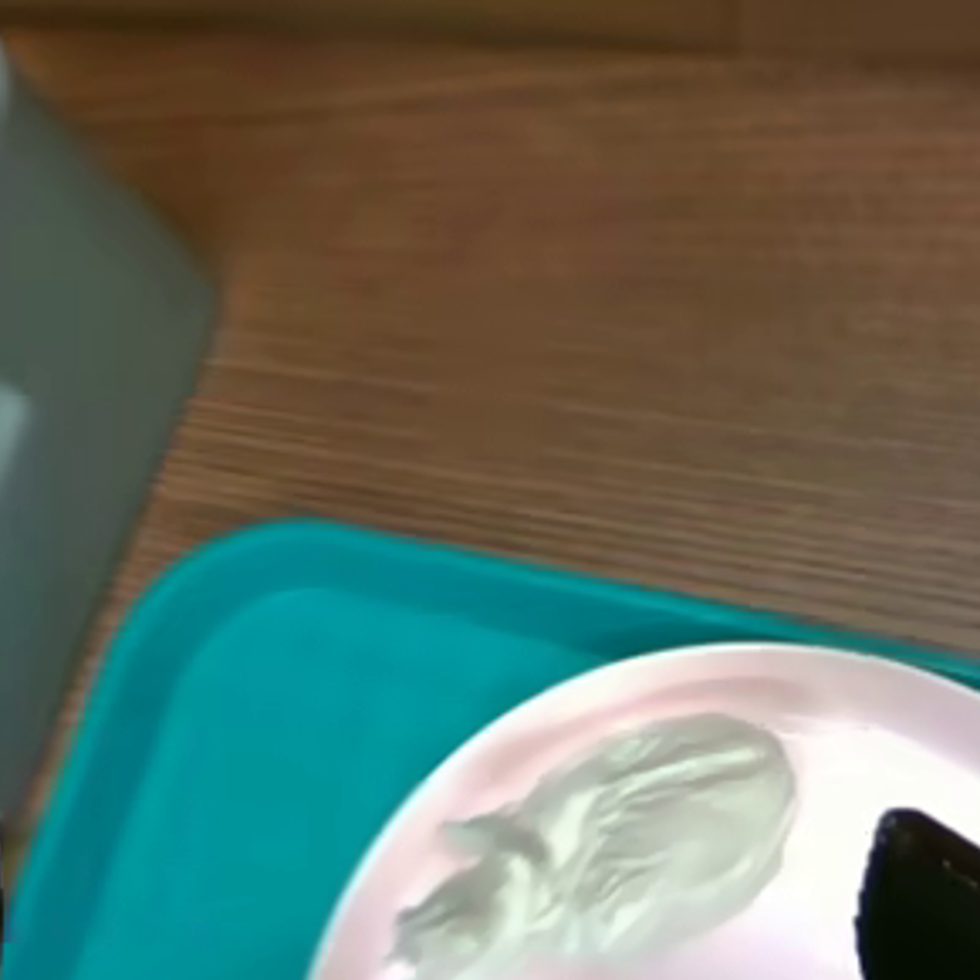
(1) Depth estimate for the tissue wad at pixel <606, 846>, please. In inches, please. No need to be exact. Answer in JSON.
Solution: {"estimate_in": 8}
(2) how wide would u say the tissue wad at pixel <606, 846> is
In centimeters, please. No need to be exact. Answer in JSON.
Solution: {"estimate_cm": 4}
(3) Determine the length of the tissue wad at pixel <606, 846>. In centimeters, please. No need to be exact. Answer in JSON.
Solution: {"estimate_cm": 9}
